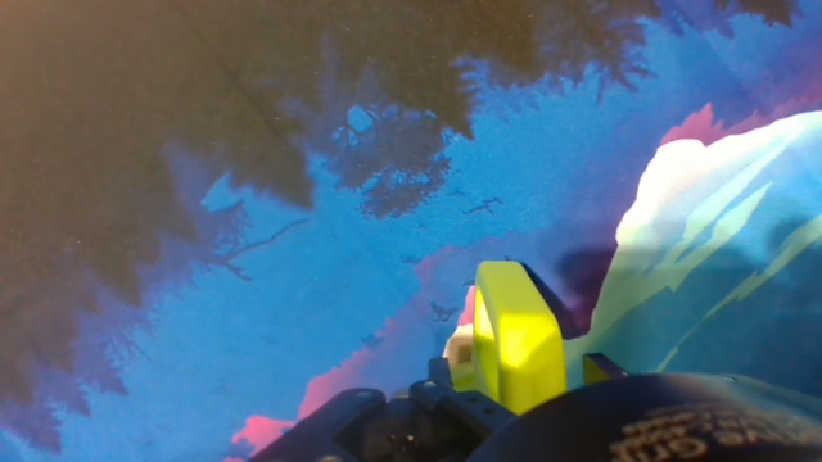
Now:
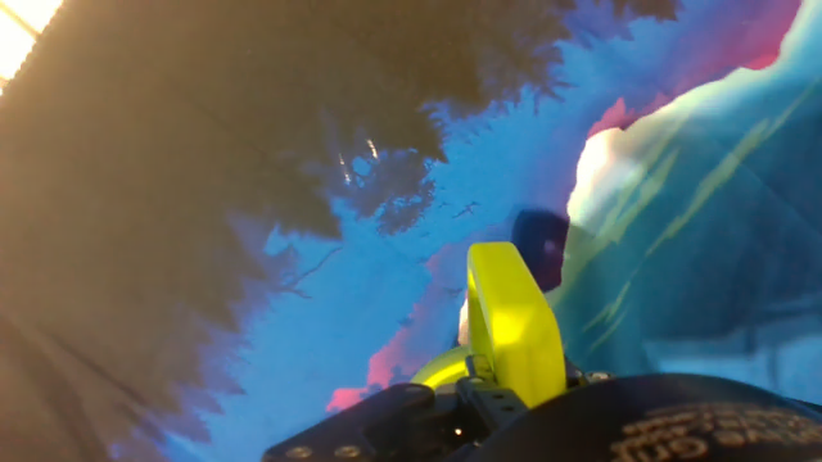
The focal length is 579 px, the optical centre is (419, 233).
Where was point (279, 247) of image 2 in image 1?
[223, 202]
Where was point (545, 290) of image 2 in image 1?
[565, 336]
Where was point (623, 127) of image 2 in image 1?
[706, 142]
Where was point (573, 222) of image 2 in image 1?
[621, 251]
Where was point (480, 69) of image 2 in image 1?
[539, 31]
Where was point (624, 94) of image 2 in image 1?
[714, 100]
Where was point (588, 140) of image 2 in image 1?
[660, 148]
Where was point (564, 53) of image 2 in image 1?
[648, 33]
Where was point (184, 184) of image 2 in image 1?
[119, 91]
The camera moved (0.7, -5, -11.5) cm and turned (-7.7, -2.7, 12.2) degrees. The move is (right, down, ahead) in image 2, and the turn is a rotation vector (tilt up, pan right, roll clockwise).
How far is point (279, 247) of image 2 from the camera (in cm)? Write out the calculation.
Match in image 1: (223, 202)
Lens distortion: small
With the camera's turn undone = (223, 202) rotated by (7.7, 2.7, -12.2) degrees = (240, 164)
Disparity in y = 164 - 247 = -83 px
Pixels from centre = 164 - 233 = -69 px
Depth = (focal length * move down - pixels from centre * move ahead) / disparity = (579 * (-5) - (-69) * (-11.5)) / (-83) = (-2895 - 793.5) / (-83) = -3688.5 / (-83) = 44.4 cm
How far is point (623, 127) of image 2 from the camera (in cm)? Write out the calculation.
Match in image 1: (706, 142)
Lens distortion: small
With the camera's turn undone = (706, 142) rotated by (7.7, 2.7, -12.2) degrees = (716, -9)
Disparity in y = -9 - 127 = -136 px
Pixels from centre = -9 - 233 = -242 px
Depth = (focal length * move down - pixels from centre * move ahead) / disparity = (579 * (-5) - (-242) * (-11.5)) / (-136) = (-2895 - 2783) / (-136) = -5678 / (-136) = 41.8 cm
